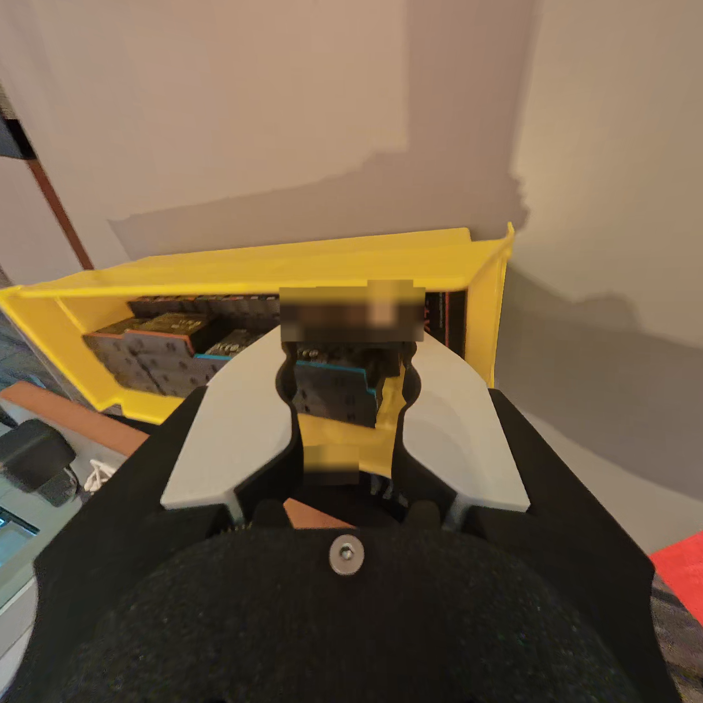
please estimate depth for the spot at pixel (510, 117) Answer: about 13.3 cm
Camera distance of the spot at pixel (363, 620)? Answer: about 4.2 cm
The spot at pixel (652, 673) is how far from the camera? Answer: about 4.1 cm
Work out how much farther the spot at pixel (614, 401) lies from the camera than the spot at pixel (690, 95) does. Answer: about 8.2 cm
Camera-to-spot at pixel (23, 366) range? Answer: about 258.6 cm
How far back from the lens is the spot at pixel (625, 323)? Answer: about 16.5 cm
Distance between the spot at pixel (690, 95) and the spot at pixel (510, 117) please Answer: about 6.1 cm
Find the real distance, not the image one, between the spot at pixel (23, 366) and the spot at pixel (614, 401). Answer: about 387.8 cm
